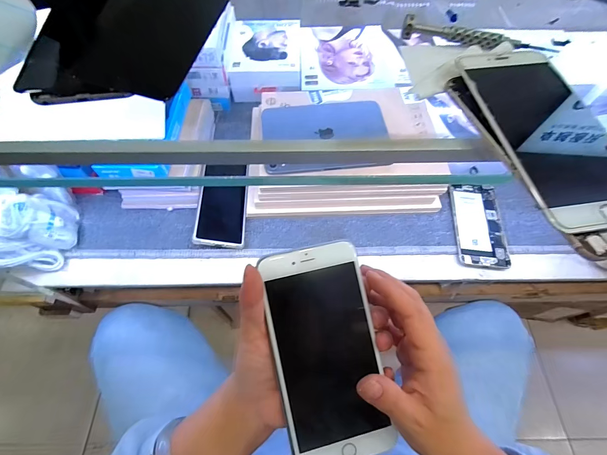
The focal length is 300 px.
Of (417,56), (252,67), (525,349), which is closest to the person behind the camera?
(417,56)

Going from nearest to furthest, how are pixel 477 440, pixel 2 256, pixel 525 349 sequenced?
1. pixel 477 440
2. pixel 2 256
3. pixel 525 349

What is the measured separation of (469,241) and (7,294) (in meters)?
0.699

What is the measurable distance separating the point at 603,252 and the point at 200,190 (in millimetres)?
463

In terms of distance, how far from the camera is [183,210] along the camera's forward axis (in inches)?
19.97

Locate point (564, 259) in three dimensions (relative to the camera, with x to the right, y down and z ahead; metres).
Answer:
(0.405, 0.050, 0.472)

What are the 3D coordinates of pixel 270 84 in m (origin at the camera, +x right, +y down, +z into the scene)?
(-0.064, -0.279, 0.591)

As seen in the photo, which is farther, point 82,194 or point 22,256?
point 82,194

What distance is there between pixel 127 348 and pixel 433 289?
496mm

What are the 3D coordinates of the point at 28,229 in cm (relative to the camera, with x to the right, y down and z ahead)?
(-38.7, 0.3, 42.7)

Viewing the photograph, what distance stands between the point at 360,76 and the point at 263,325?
0.525 meters

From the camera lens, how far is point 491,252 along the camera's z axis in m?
0.467

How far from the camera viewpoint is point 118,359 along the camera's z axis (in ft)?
1.444

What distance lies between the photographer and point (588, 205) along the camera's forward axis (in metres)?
0.176

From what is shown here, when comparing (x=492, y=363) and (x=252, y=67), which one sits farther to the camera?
(x=252, y=67)

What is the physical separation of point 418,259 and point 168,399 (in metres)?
0.412

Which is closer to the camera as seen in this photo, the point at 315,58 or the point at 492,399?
the point at 492,399

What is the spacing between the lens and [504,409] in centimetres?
42.1

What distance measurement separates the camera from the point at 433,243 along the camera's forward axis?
480 mm

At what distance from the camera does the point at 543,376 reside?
0.978m

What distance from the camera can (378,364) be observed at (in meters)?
0.226

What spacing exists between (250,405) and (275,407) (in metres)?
0.021

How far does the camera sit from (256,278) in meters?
0.209
